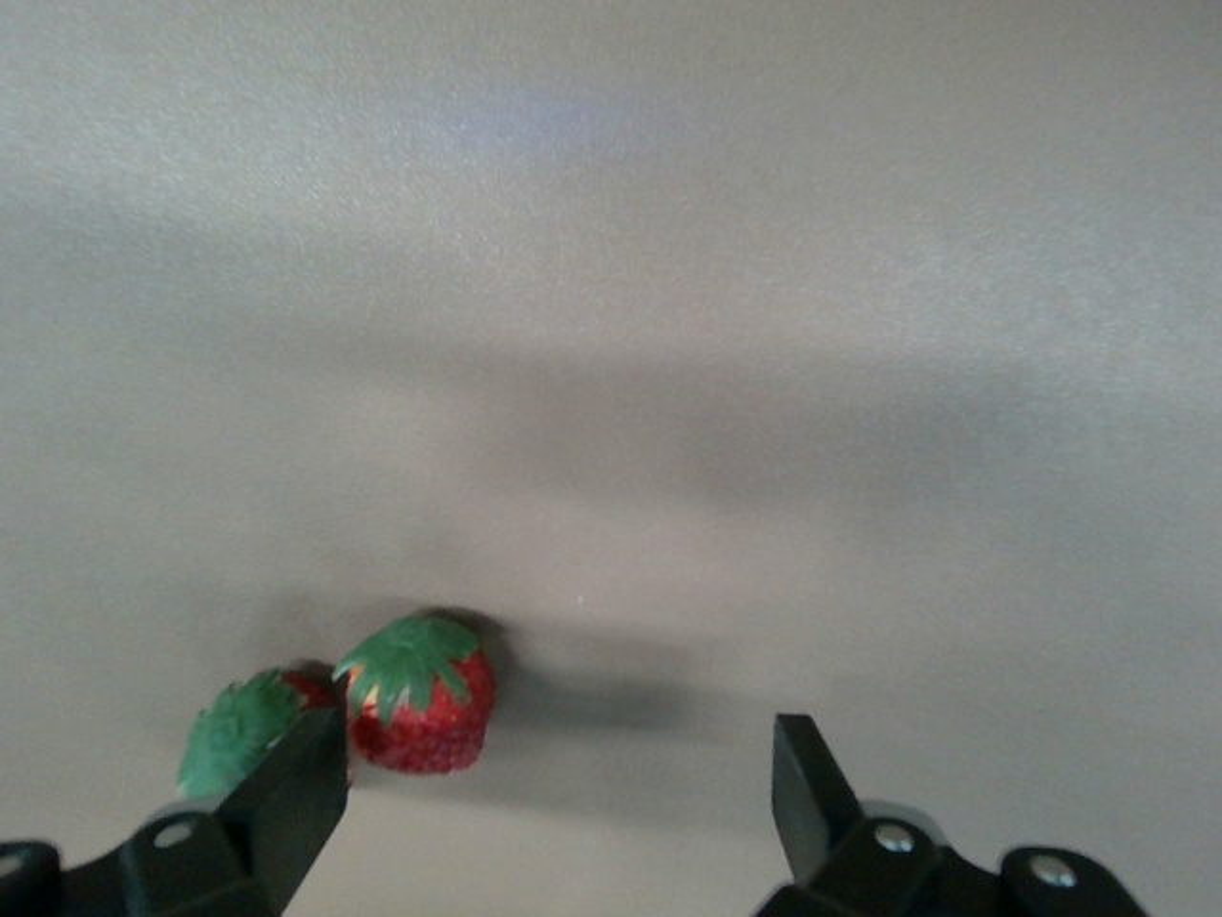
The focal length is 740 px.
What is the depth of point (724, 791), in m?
0.178
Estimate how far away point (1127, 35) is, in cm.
14.0
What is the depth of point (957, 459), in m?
0.159
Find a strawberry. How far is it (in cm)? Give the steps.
Location: (422, 686)
Edges: (399, 619), (439, 772)
Apparent span = √((439 - 399)² + (772 - 619)²) = 158 px
Physical span ≈ 3.2 cm
Depth = focal length × physical span / apparent span = 740 × 3.2 / 158 = 15.0 cm
